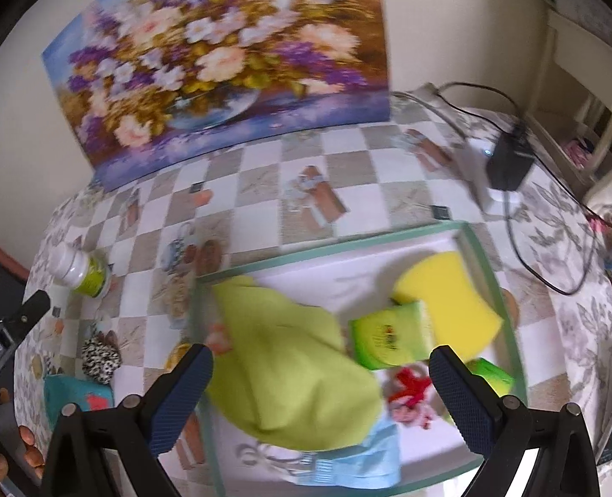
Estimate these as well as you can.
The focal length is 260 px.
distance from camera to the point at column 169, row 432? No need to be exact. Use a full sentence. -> The point at column 169, row 432 is at a depth of 60mm.
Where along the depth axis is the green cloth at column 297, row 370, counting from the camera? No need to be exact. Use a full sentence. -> Along the camera's viewing axis, the green cloth at column 297, row 370 is 180mm out.
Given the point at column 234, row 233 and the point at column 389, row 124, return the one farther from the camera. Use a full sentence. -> Between the point at column 234, row 233 and the point at column 389, row 124, the one lying at greater depth is the point at column 389, row 124.
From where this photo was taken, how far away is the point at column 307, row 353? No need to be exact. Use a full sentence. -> As far as I can tell, the point at column 307, row 353 is 183mm from the camera.
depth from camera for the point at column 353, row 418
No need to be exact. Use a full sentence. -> The camera sees the point at column 353, row 418 at a depth of 166mm.
